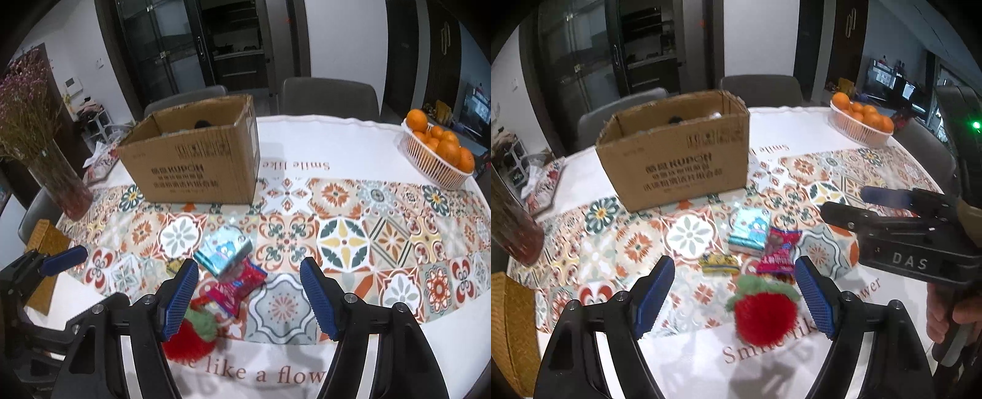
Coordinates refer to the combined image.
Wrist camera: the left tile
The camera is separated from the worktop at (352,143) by 40.7cm.
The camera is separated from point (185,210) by 34.8cm.
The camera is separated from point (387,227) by 25.8cm.
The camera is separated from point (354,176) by 33.9cm.
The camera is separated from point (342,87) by 48.8cm.
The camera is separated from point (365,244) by 25.0cm.
